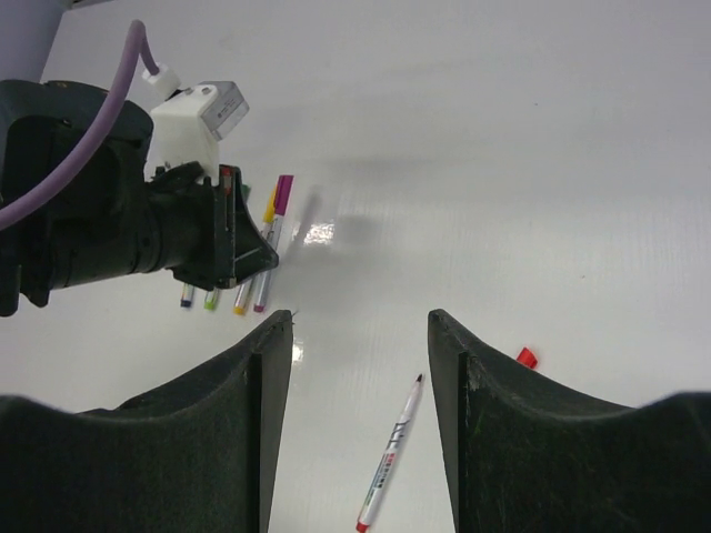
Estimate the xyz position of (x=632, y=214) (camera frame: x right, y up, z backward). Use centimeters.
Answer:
(21.3, 4.5, -34.1)

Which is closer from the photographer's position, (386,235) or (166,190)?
(166,190)

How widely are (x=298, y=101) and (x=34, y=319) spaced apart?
446mm

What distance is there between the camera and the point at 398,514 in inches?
13.71

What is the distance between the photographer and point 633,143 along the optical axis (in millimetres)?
353

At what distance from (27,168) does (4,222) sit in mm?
29

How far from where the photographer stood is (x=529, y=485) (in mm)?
62

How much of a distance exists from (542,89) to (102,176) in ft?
1.19

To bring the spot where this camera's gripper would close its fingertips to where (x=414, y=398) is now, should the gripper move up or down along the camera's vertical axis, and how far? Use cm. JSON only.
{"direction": "down", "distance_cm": 9.0}

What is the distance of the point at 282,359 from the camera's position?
126 mm

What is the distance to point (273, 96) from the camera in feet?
1.67

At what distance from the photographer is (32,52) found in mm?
724

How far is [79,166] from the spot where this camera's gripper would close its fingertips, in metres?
0.16

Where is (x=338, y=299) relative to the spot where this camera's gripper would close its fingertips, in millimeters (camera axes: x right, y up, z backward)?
(-22, -10, -265)

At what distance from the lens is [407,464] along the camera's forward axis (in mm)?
356

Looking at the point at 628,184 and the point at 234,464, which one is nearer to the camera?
the point at 234,464

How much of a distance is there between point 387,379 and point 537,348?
12.6 cm

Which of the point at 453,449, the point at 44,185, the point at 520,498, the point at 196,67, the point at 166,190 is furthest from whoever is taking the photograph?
the point at 196,67

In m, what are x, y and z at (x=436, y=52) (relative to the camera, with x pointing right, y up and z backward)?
(0.075, 0.225, -0.444)

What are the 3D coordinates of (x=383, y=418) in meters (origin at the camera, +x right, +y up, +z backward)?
(0.018, -0.124, -0.372)

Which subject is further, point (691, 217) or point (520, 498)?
point (691, 217)

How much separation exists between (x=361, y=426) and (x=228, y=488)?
1.029ft

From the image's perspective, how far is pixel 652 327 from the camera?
12.49 inches

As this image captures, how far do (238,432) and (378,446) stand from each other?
309 mm

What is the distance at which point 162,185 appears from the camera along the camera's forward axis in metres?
0.31

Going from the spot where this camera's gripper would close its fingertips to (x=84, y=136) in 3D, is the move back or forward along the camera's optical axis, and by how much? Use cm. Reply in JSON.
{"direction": "forward", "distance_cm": 5.9}

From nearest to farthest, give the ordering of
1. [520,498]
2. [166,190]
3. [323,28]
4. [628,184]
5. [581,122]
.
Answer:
[520,498], [166,190], [628,184], [581,122], [323,28]
